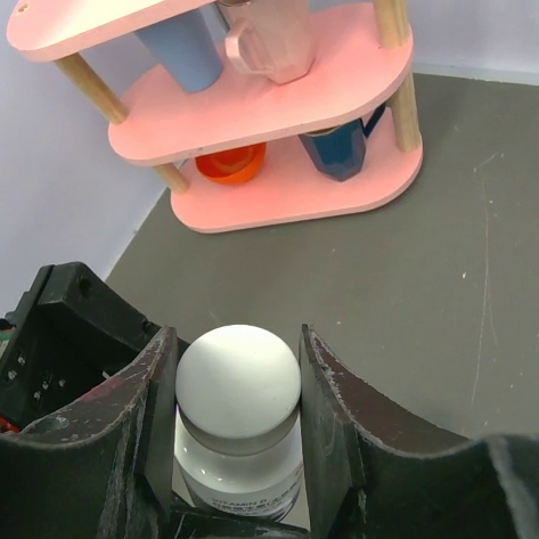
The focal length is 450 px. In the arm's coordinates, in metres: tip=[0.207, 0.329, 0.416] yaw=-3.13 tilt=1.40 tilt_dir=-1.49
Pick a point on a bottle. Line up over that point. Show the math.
Bottle: pixel (238, 456)
Going straight down, the gripper lands at: (244, 337)
Error right in the image ≈ -0.002 m
Error up in the image ≈ -0.037 m
Image right, in the arm's axes = (cos(yaw), sin(yaw)) = (cos(-3.13), sin(-3.13)) = (-1.000, -0.012)
Image up, in the arm's axes = (-sin(yaw), cos(yaw)) = (0.012, -1.000)
Move = error right × image right + error up × image up = -0.002 × (-1.000, -0.012) + (-0.037) × (0.012, -1.000) = (0.002, 0.037) m
Goal = tip + move = (0.207, 0.329) + (0.002, 0.037) = (0.209, 0.366) m
Distance to move = √(0.002² + 0.037²) = 0.037 m
Lined up before the move (within 0.02 m)? 0.037 ≥ 0.02, so no
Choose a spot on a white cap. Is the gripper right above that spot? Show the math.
White cap: pixel (238, 375)
Going straight down, the gripper lands at: (244, 337)
Error right in the image ≈ 0.004 m
Error up in the image ≈ -0.017 m
Image right, in the arm's axes = (cos(yaw), sin(yaw)) = (cos(-3.13), sin(-3.13)) = (-1.000, -0.012)
Image up, in the arm's axes = (-sin(yaw), cos(yaw)) = (0.012, -1.000)
Move = error right × image right + error up × image up = 0.004 × (-1.000, -0.012) + (-0.017) × (0.012, -1.000) = (-0.004, 0.017) m
Goal = tip + move = (0.207, 0.329) + (-0.004, 0.017) = (0.203, 0.346) m
Distance to move = √((-0.004)² + 0.017²) = 0.017 m
Lined up (within 0.02 m)? 0.017 < 0.02, so yes
